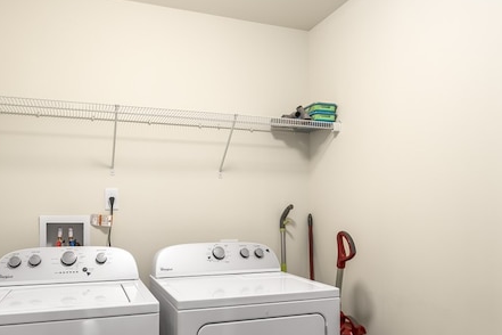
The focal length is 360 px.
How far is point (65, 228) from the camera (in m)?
2.109
